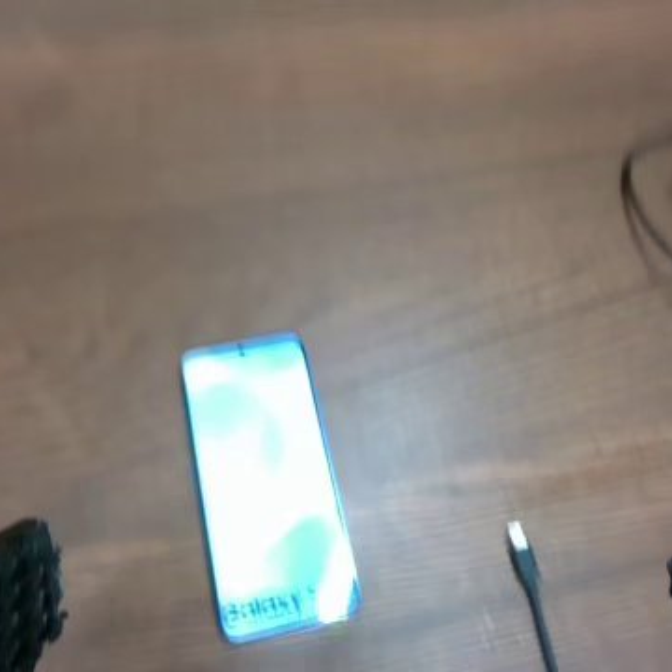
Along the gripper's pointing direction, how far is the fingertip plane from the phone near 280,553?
176 millimeters.
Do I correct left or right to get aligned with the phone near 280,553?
Left.
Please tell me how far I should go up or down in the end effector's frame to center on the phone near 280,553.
181 millimeters down.
